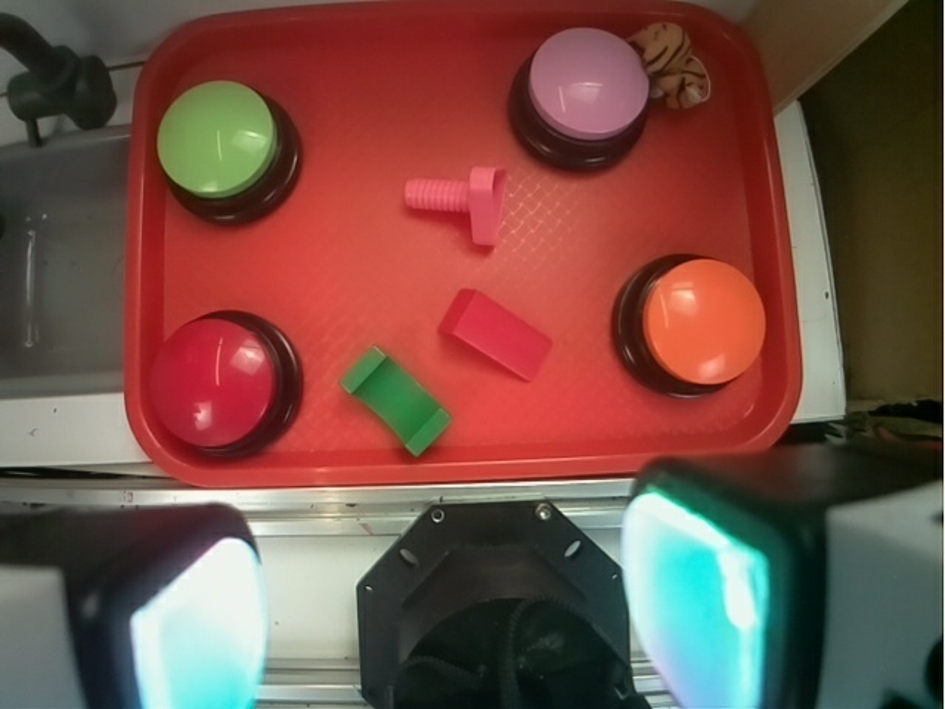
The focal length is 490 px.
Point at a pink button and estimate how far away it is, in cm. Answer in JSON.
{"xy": [588, 87], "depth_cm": 27.7}
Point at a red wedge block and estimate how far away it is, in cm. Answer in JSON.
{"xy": [496, 334], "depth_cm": 29.1}
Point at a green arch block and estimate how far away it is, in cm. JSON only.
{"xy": [394, 401], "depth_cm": 28.7}
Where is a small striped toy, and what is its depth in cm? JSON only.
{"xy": [672, 64], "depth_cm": 28.0}
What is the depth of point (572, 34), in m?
0.283
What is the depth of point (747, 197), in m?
0.307
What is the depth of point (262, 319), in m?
0.295
